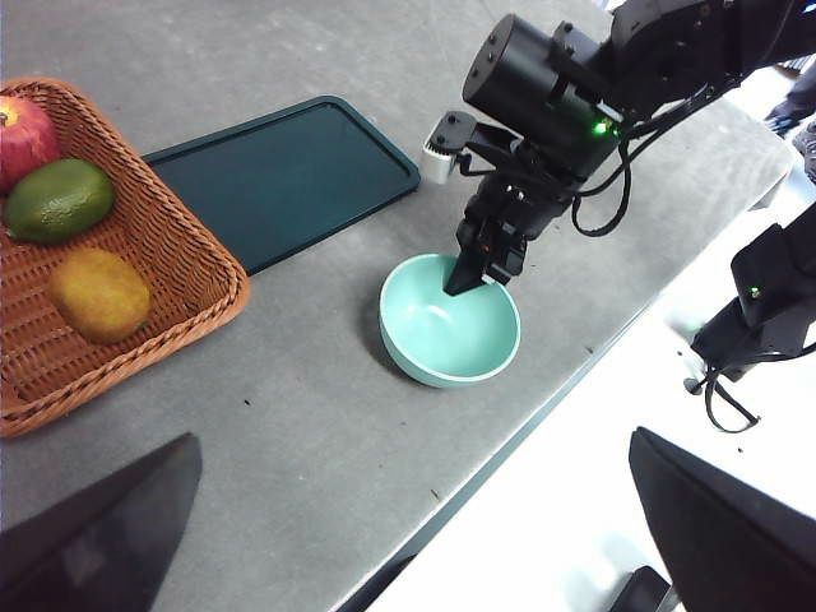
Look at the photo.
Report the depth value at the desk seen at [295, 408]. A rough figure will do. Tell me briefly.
Maybe 0.45 m.
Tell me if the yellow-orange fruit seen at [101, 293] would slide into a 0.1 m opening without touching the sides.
yes
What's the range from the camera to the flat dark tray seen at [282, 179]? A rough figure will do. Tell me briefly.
Approximately 0.58 m.
